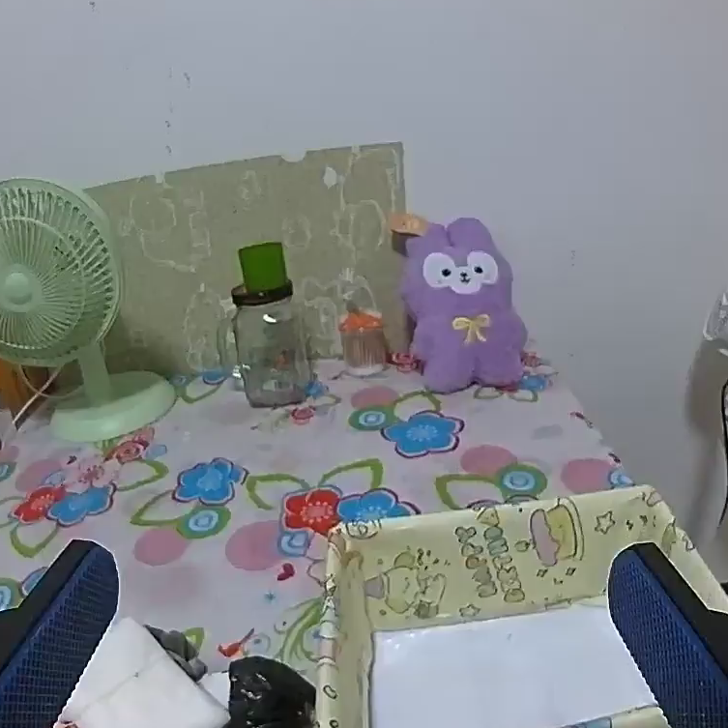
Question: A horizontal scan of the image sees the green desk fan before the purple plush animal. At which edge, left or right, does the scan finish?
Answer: right

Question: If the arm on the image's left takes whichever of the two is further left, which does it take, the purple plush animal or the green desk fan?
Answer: the green desk fan

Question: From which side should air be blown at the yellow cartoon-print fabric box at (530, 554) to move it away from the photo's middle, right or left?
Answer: left

